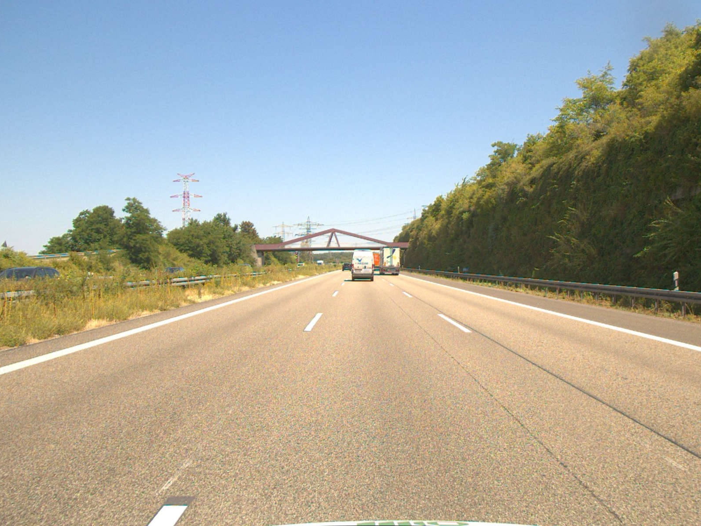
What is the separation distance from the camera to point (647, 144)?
3425 cm

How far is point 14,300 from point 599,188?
3341cm

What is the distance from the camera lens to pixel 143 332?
50.9 feet

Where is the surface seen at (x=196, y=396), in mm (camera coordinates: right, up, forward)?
(-1778, -1461, 8237)

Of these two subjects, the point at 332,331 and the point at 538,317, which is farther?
the point at 538,317

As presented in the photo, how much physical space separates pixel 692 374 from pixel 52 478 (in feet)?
27.8

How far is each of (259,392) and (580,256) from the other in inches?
1337

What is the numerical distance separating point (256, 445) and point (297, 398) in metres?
2.02

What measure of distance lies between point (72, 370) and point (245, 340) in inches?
174

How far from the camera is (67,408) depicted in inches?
294

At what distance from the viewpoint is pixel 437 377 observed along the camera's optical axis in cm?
959

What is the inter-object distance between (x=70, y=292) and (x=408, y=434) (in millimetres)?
14556

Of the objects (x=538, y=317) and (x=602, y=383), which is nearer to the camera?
(x=602, y=383)

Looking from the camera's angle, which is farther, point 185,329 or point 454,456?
point 185,329

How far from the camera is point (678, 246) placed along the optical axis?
1049 inches

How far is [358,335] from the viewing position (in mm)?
15333

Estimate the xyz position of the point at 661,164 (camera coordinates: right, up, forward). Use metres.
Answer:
(14.16, 4.29, 31.66)

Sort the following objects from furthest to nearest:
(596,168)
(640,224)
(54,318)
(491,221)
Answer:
(491,221)
(596,168)
(640,224)
(54,318)

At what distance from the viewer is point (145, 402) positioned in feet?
25.8

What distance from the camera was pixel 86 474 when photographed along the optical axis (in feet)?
17.3

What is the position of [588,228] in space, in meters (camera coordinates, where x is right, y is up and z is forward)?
(13.69, 1.89, 40.18)

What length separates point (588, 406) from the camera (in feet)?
25.3

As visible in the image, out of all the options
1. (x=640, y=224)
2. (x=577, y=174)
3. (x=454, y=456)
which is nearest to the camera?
(x=454, y=456)
